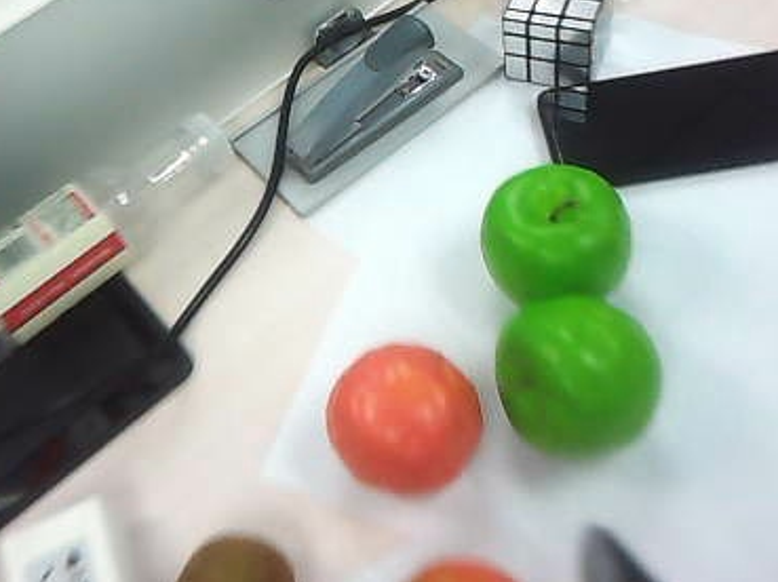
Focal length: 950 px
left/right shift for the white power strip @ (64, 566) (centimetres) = 12.4 to the left
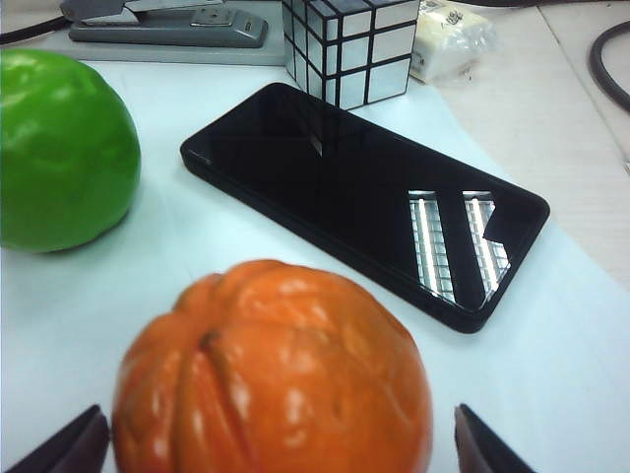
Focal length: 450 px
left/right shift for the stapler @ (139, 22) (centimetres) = 11.9 to the left
